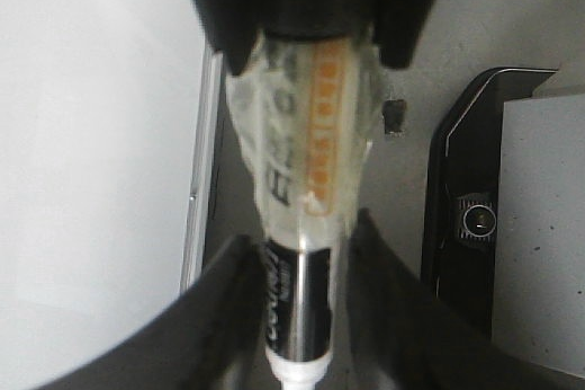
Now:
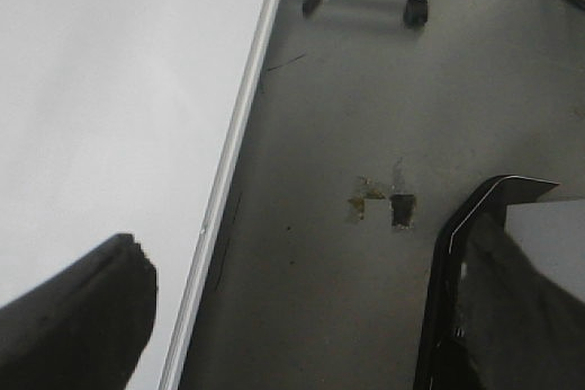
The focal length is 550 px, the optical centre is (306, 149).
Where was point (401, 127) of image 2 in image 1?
hidden
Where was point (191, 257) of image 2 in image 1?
[185, 228]
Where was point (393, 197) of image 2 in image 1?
[382, 104]
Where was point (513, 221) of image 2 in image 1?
[512, 119]
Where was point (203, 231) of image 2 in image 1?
[192, 198]
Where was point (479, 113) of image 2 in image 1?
[466, 2]
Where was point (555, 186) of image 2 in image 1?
[551, 75]
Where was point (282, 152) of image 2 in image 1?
hidden
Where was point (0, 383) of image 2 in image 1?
on the gripper
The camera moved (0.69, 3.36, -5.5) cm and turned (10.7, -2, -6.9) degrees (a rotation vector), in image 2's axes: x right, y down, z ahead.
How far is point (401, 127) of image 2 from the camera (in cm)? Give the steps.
Match in image 1: hidden, so can't triangulate
Depth ≈ 112.5 cm
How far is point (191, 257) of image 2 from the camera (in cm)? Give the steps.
Match in image 1: (185, 228)
Lens distortion: small
Without the rotation = (185, 228) rotated by (-10.7, 2, 6.9) degrees = (185, 321)
Shift in y = 321 - 257 = 64 px
Pixels from centre = 321 - 149 = 172 px
Depth = (focal length × move down - pixels from centre × move ahead) / shift = (550 × 3.36 - 172 × (-5.5)) / 64 = (1848 - (-946)) / 64 = 2794 / 64 = 43.7 cm
